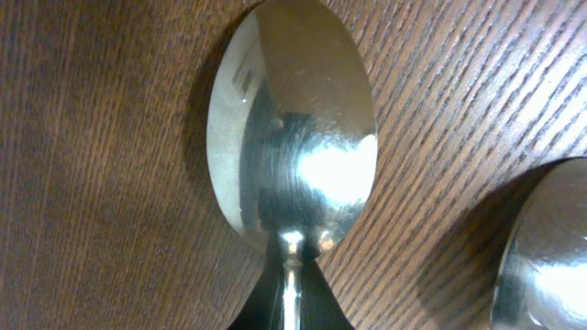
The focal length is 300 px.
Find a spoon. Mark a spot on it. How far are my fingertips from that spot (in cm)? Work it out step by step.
Where the fingertips would meet: pixel (290, 273), depth ≈ 9.5 cm
Spoon: pixel (292, 132), depth ≈ 7.3 cm
Forward = object depth − fingertip depth = 7.3 − 9.5 = -2.2 cm
Right of the fingertips ≈ 0.1 cm
Down from the fingertips ≈ -4.3 cm
Total distance = √(forward² + right² + down²) = √((-2.2)² + 0.1² + (-4.3)²) = 4.8 cm
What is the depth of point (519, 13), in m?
0.071
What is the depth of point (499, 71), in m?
0.075
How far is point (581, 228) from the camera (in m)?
0.079
